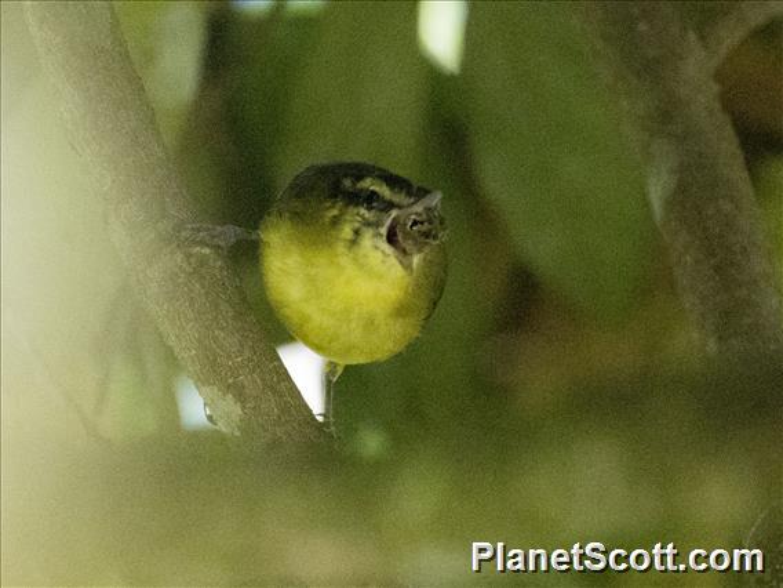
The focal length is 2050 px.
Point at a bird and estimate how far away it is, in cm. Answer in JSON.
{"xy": [353, 261], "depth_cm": 50.9}
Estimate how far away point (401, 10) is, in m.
0.589
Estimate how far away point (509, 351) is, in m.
0.668
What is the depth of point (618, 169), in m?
0.587
